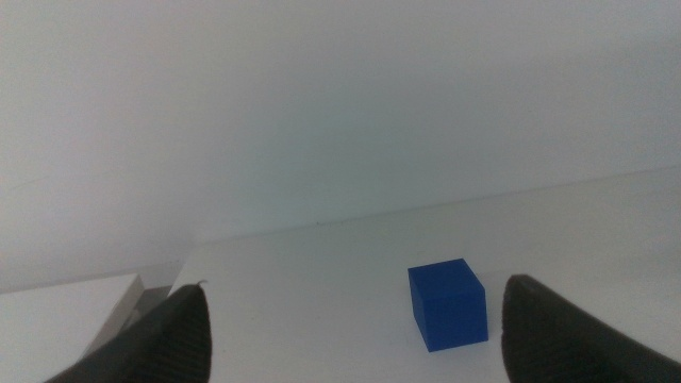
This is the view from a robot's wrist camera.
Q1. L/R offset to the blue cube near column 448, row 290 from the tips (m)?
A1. Right by 0.081 m

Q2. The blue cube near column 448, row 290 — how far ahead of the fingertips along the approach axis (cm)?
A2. 22.6 cm

